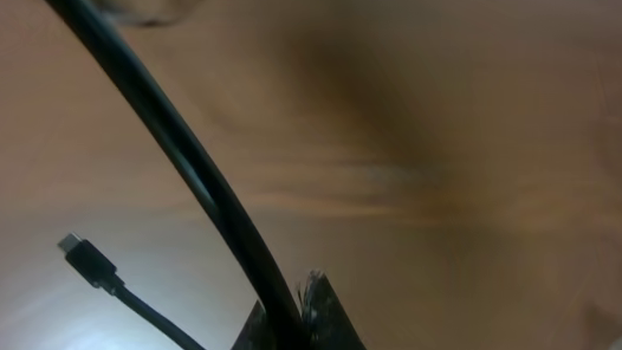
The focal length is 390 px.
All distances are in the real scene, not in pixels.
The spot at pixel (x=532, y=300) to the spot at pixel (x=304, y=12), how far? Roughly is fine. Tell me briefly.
Best guess: 14 inches.

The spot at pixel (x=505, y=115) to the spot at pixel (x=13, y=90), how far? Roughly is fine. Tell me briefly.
Best guess: 17 inches.

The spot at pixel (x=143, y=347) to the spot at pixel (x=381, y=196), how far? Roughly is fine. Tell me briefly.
Best guess: 9 inches.

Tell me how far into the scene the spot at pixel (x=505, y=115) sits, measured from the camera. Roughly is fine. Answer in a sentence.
I'd say 16 inches.

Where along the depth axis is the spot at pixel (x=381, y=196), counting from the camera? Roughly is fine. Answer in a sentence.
Its depth is about 14 inches.

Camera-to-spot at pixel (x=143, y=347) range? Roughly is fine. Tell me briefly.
Estimated at 12 inches.

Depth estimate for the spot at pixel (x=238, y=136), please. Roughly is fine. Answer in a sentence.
I'd say 13 inches.

